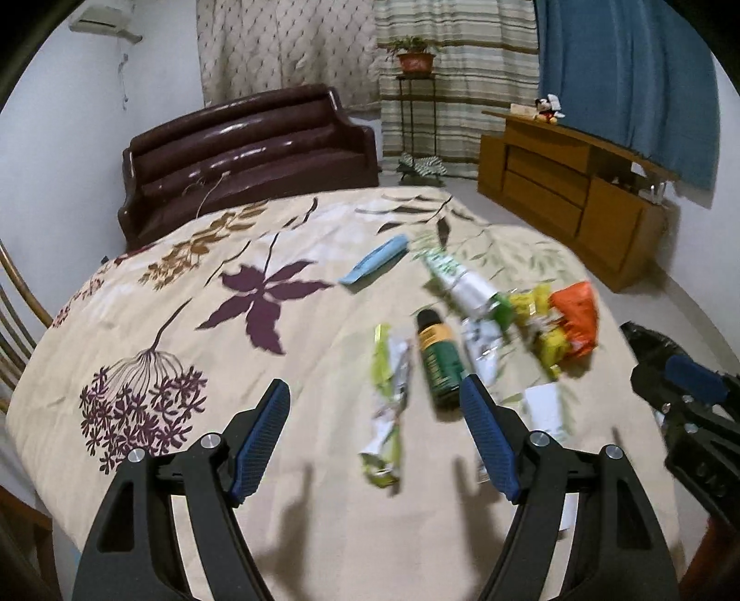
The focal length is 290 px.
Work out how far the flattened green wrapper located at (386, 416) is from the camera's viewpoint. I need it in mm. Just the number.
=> 153
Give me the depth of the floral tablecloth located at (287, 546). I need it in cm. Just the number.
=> 10.0
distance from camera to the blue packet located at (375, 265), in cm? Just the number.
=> 25.4
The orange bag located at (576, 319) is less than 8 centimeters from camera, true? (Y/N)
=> N.
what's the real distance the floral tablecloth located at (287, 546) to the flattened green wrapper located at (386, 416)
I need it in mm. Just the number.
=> 93
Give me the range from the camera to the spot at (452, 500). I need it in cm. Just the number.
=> 11.7
